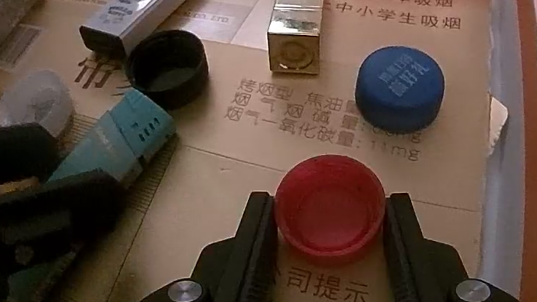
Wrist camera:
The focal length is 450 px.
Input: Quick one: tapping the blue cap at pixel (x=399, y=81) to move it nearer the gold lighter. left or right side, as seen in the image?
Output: right
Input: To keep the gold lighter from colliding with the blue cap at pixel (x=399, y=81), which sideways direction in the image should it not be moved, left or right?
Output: right
